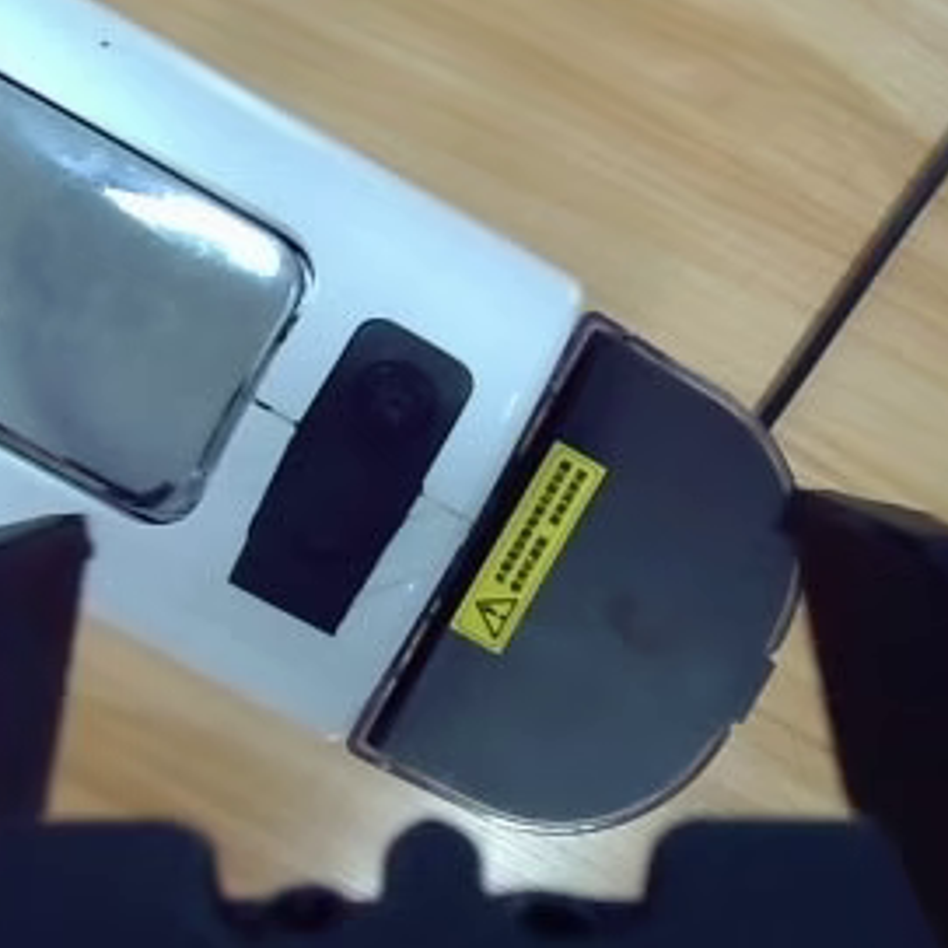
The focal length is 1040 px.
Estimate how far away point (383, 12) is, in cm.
37.3
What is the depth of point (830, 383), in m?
0.384
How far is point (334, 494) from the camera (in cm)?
16.1
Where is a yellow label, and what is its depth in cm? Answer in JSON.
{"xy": [564, 484], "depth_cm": 21.6}
